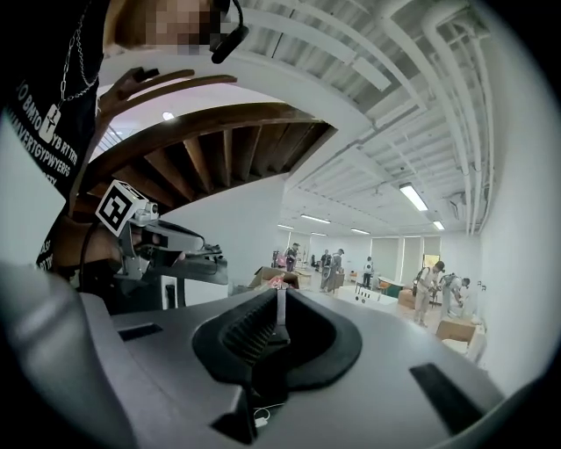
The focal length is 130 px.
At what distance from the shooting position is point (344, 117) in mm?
890

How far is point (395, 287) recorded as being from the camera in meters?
3.70

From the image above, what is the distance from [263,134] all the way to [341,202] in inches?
118.18

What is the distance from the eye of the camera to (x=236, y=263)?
1.98 metres

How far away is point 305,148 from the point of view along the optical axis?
168.8cm

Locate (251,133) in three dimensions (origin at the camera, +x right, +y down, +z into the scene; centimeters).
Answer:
(-24.8, -77.9, 98.5)

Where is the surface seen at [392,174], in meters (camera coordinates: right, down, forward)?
(1.882, -0.838, 1.741)

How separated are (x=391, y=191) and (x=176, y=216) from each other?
349.5cm

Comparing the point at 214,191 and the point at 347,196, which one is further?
the point at 347,196

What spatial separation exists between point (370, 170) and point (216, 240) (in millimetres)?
2443

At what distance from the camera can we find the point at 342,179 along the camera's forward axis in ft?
7.79

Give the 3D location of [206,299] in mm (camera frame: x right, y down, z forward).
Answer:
(-415, 420, 633)

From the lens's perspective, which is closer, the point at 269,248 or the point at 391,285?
the point at 269,248

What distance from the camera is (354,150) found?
58.10 inches

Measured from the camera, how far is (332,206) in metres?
3.72

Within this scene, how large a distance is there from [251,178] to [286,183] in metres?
0.72

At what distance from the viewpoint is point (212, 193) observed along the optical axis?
182.0 centimetres

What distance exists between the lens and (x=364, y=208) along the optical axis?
11.529 feet

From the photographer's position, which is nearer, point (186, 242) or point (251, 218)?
point (186, 242)

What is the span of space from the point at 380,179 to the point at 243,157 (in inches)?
78.13

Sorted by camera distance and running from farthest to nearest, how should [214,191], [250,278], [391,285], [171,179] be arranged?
[391,285] → [250,278] → [214,191] → [171,179]

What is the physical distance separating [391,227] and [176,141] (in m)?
6.01

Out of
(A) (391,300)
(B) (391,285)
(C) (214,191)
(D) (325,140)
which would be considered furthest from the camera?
(B) (391,285)
